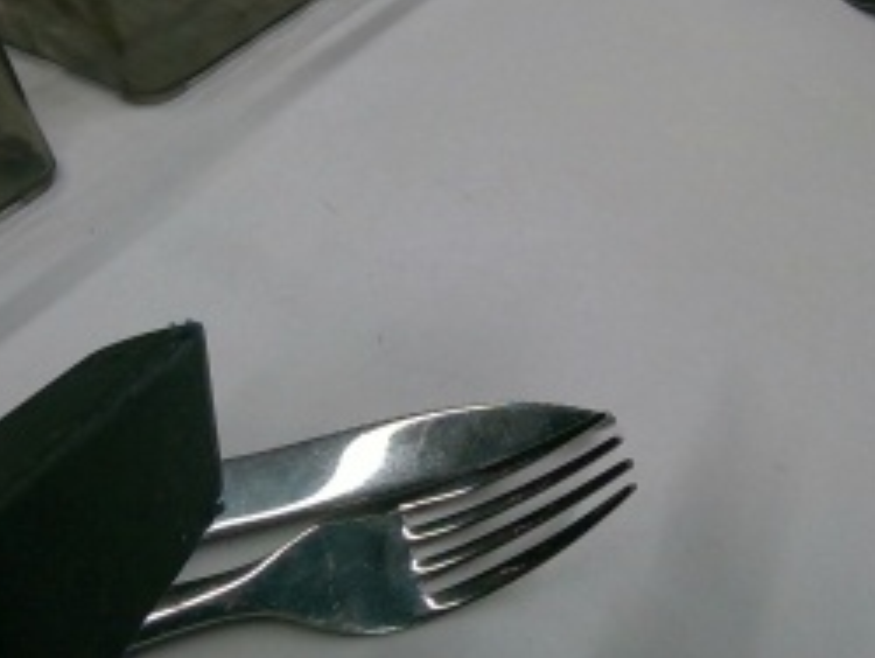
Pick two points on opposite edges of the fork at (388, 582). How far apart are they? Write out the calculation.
Real size ≈ 2.1 cm
Edge pixels: (368, 514), (402, 628)
Apparent size = √((402 − 368)² + (628 − 514)²) = 119 px
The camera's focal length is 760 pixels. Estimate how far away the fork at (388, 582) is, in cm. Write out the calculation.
Distance from the camera = focal length × real size ÷ apparent size = 760 × 2.1 ÷ 119 = 13.4 cm
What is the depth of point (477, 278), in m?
0.186
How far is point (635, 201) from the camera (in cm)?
20.8
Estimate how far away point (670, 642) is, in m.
0.134
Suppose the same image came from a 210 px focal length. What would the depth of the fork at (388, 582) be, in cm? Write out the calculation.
Distance from the camera = focal length × real size ÷ apparent size = 210 × 2.1 ÷ 119 = 3.7 cm
